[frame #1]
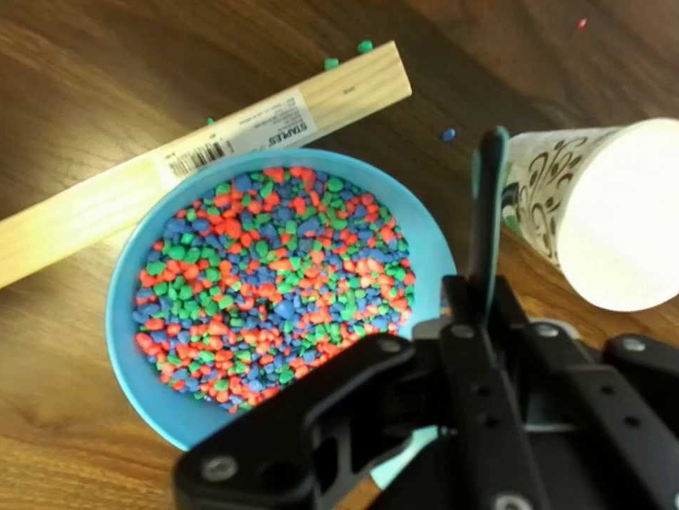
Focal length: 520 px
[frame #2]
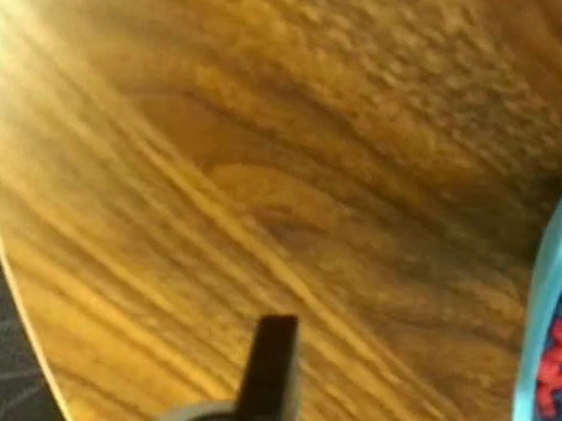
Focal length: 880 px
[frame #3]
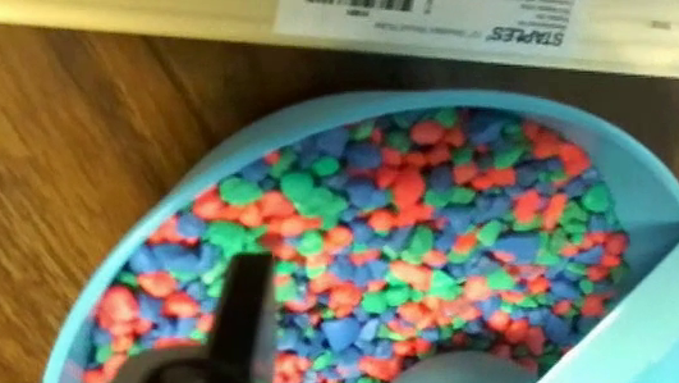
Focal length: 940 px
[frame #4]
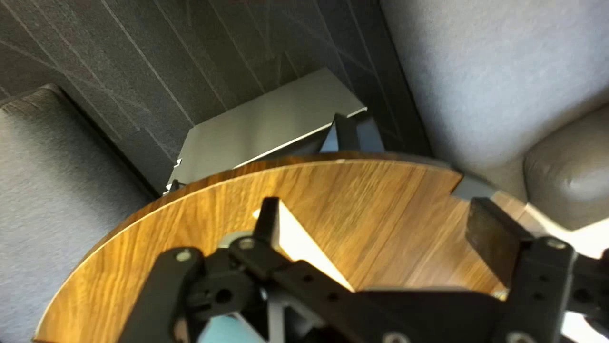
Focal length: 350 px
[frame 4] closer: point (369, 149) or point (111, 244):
point (111, 244)
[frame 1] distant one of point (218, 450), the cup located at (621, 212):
the cup located at (621, 212)
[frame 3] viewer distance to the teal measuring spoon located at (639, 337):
24 cm
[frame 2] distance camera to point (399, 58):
22 cm
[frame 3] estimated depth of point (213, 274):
22 cm
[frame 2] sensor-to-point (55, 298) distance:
22 cm
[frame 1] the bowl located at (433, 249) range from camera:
27 cm
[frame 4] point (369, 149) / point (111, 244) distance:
56 cm
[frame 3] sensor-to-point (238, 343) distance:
13 cm
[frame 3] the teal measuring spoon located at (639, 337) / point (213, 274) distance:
11 cm
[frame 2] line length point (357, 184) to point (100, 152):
6 cm
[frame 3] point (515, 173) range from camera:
23 cm
